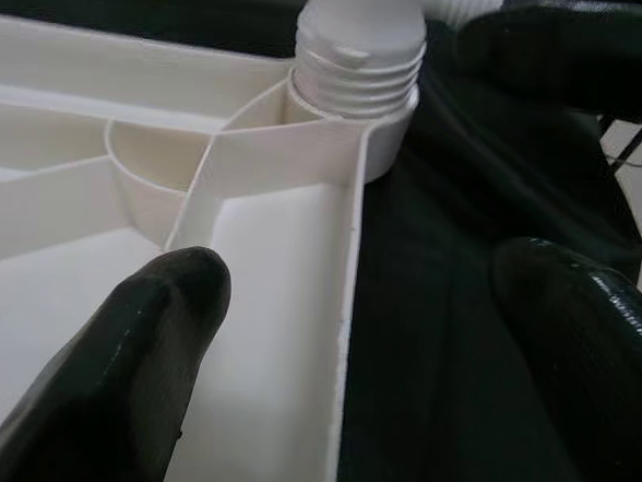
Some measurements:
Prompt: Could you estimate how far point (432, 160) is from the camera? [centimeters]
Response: Approximately 19.9 cm

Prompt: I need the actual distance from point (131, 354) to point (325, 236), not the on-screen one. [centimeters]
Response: Approximately 10.6 cm

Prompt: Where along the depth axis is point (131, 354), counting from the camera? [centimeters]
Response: Approximately 6.0 cm

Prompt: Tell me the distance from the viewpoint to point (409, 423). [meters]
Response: Approximately 0.122 m

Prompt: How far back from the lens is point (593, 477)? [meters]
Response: Approximately 0.067 m

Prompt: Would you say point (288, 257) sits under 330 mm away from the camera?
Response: Yes

